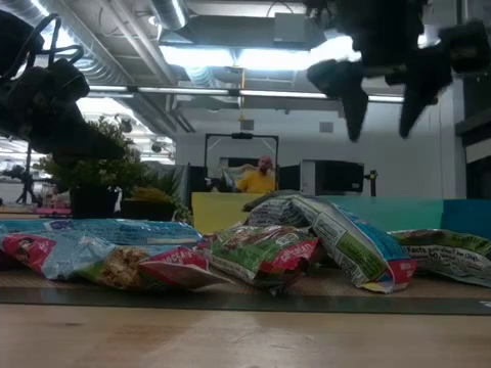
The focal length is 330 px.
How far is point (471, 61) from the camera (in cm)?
32.5
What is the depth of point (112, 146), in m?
0.415
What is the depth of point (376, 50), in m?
0.357
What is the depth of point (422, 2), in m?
0.349
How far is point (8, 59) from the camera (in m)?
0.395
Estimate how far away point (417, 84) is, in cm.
31.2
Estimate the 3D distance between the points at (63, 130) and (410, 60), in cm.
38.2
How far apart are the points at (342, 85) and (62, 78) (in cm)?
33.4
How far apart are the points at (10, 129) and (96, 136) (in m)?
0.090
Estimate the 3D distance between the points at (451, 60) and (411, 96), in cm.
4.9
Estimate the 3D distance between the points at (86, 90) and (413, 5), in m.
0.410
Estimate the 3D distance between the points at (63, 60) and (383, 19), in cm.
37.4
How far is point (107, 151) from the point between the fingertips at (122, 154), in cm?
1.8
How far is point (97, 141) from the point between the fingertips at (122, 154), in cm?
3.2
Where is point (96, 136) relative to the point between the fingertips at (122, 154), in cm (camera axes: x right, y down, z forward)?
-2.4, -2.1, -1.7
